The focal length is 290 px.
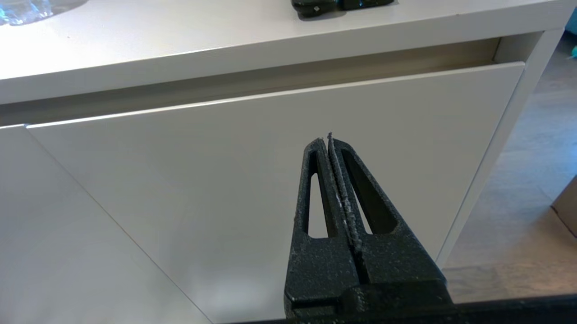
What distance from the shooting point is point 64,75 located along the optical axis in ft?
0.793

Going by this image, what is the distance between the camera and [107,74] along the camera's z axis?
24.4 centimetres

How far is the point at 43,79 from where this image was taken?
243 millimetres

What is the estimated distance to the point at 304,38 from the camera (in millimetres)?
230
